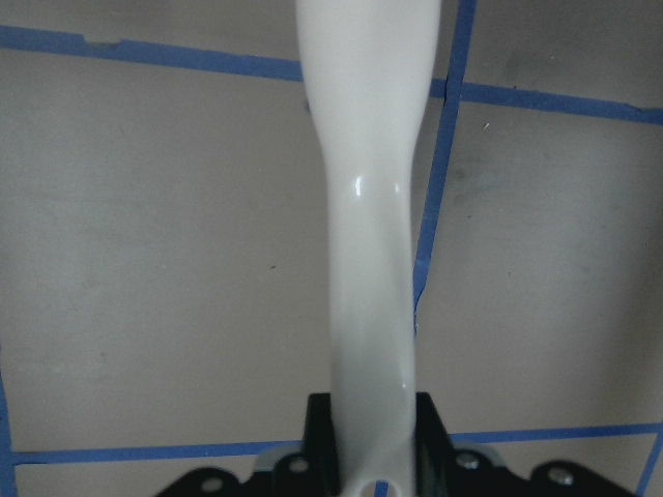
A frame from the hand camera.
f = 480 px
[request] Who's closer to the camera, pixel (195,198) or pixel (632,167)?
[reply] Pixel (195,198).
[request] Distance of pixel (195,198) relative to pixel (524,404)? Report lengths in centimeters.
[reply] Roughly 27.6 cm.
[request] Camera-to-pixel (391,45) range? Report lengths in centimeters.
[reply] Roughly 11.5 cm.
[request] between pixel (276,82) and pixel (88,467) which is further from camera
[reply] Pixel (88,467).
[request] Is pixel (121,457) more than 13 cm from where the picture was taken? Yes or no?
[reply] Yes.
